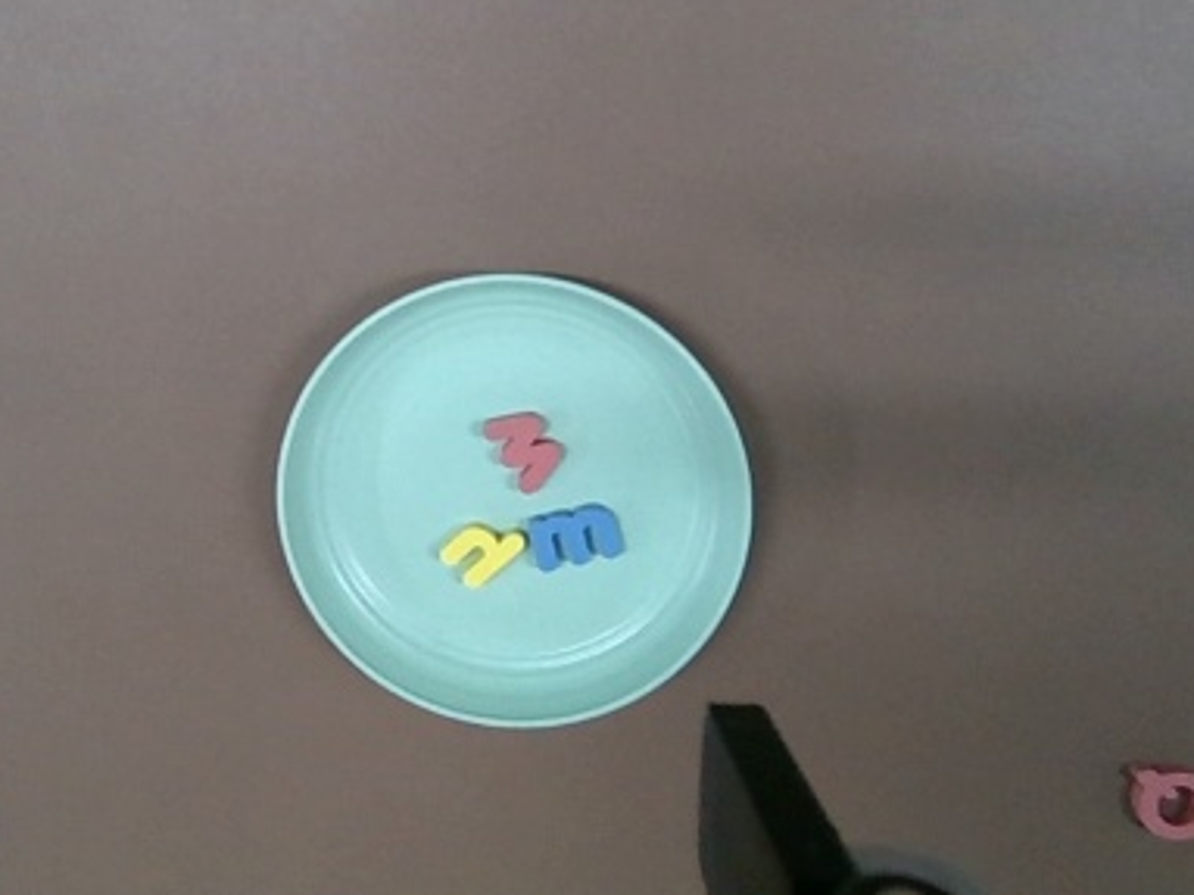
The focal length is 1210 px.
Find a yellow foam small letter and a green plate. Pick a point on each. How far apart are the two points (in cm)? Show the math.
Yellow foam small letter: pixel (494, 550), depth ≈ 52.8 cm
Green plate: pixel (391, 466), depth ≈ 53.4 cm
Offset across the image ≈ 5.8 cm
Depth offset = 53.4 − 52.8 = 0.6 cm
Straight-line distance = √(offset across the image² + depth offset²) = √(5.8² + 0.6²) = 5.8 cm
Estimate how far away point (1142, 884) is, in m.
0.533
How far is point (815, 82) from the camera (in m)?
0.489
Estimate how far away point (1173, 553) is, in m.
0.505
